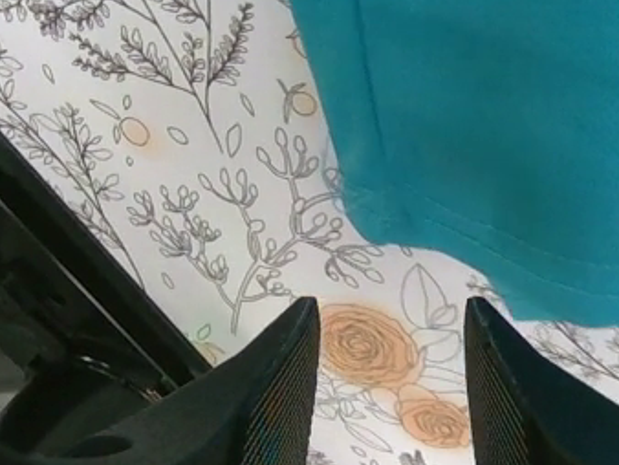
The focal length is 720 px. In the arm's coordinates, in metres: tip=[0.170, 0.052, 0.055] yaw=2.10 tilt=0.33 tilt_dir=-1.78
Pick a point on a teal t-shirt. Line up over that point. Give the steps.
Teal t-shirt: pixel (618, 13)
Spot straight below the gripper: (428, 209)
Gap right in the image ≈ 0.036 m
Gap up in the image ≈ 0.057 m
Image right, in the arm's axes = (cos(yaw), sin(yaw)) = (cos(2.10), sin(2.10)) = (-0.505, 0.863)
Image up, in the arm's axes = (-sin(yaw), cos(yaw)) = (-0.863, -0.505)
Move = gap right × image right + gap up × image up = 0.036 × (-0.505, 0.863) + 0.057 × (-0.863, -0.505) = (-0.067, 0.002) m
Goal = tip + move = (0.170, 0.052) + (-0.067, 0.002) = (0.103, 0.054) m
Distance to move = √((-0.067)² + 0.002²) = 0.067 m
Lined up before the move (within 0.02 m)? 0.067 ≥ 0.02, so no
